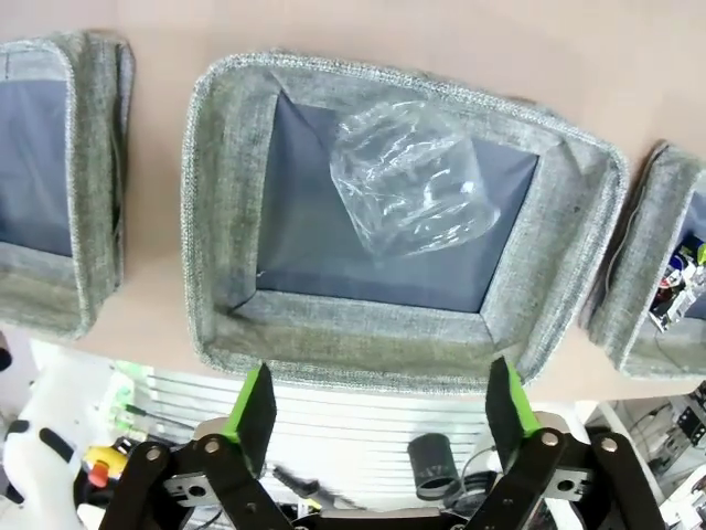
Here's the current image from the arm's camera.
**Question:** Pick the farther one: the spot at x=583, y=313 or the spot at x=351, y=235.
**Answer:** The spot at x=583, y=313.

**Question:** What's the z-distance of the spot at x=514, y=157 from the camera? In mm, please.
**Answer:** 291mm.

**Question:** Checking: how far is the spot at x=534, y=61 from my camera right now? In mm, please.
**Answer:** 261mm.

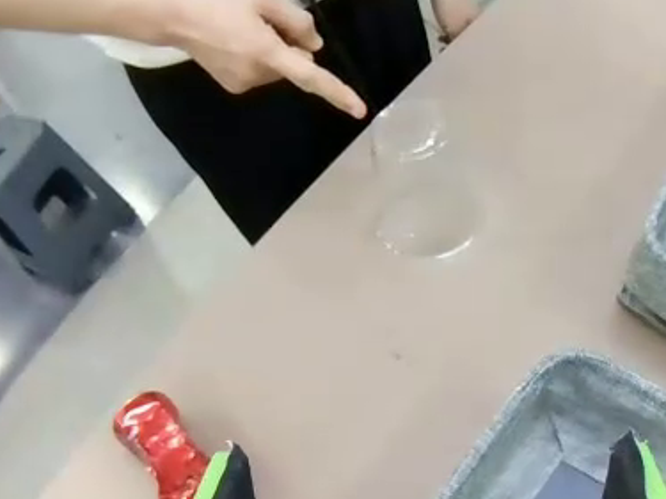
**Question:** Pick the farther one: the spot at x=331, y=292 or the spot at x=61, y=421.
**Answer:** The spot at x=61, y=421.

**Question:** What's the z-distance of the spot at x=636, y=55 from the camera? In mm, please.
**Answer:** 582mm.

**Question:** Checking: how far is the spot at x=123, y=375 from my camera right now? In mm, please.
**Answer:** 1605mm.

